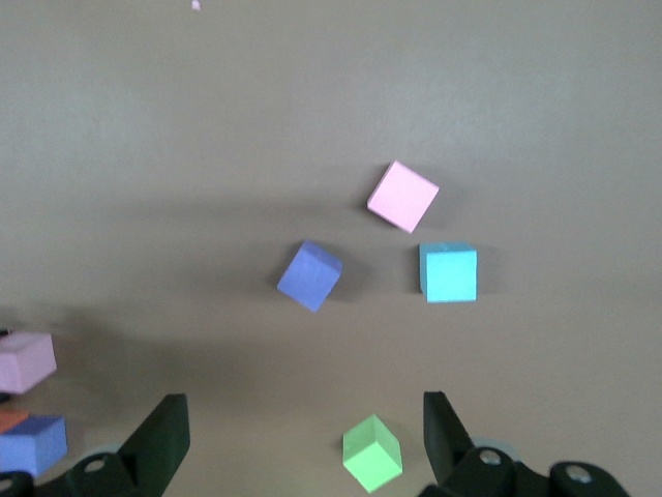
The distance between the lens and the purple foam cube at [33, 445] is 579 mm.
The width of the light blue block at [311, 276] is 58 mm.
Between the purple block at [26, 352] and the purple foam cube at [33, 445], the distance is 142 mm.
